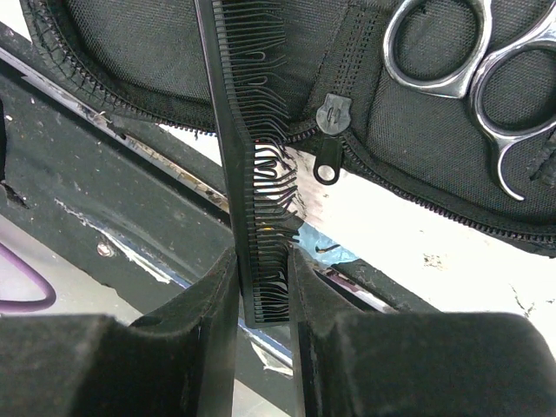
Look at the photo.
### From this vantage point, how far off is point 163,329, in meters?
about 0.065 meters

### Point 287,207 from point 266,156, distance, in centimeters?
about 2.1 centimeters

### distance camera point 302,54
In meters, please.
about 0.109 meters

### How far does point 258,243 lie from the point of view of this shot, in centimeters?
about 13.0 centimeters

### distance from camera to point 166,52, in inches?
about 4.9 inches

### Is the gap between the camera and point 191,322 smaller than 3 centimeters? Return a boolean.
false

